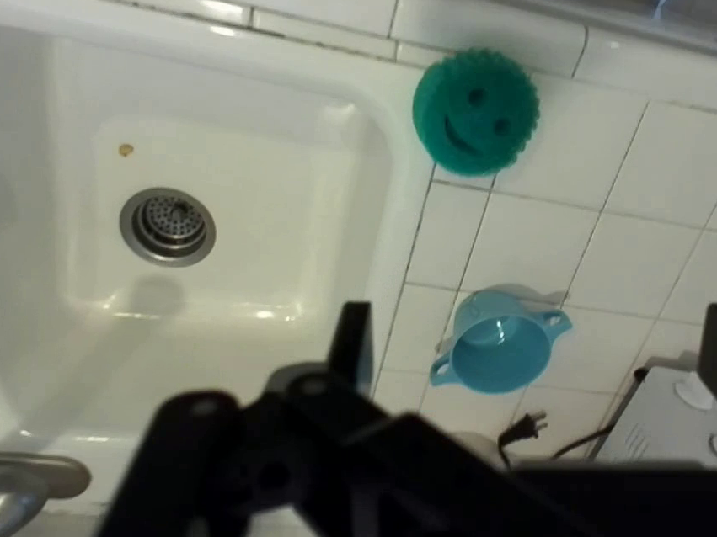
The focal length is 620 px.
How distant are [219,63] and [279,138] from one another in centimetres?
23.1

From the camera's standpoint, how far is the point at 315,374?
0.392 ft

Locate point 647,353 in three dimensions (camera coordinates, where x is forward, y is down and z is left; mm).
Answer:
(659, 95, -321)

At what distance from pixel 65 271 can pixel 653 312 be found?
27.26 inches

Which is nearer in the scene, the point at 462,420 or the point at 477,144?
the point at 477,144

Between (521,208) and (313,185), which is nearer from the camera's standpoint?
(521,208)

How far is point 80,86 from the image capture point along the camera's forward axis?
688 millimetres

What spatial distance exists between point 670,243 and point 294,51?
401 millimetres

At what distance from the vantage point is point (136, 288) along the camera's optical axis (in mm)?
835

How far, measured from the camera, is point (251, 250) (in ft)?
2.65

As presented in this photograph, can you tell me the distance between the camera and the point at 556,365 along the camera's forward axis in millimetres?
664

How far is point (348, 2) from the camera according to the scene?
46.5 cm

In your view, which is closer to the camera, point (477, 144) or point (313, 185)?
point (477, 144)

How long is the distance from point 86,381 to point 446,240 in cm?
47.4

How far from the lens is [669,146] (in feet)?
1.77

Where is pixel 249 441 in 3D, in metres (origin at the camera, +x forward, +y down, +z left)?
(0.113, 0.031, 0.019)

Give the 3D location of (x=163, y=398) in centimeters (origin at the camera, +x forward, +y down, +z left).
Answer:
(77.2, 15.5, 23.1)

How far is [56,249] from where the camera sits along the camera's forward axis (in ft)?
2.55

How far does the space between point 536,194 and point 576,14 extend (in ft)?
0.53

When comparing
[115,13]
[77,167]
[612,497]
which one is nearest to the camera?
[612,497]

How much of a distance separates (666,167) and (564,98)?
12.7cm

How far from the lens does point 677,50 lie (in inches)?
19.82

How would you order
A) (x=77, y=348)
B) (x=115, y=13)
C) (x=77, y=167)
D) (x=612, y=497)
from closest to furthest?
(x=612, y=497) < (x=115, y=13) < (x=77, y=167) < (x=77, y=348)
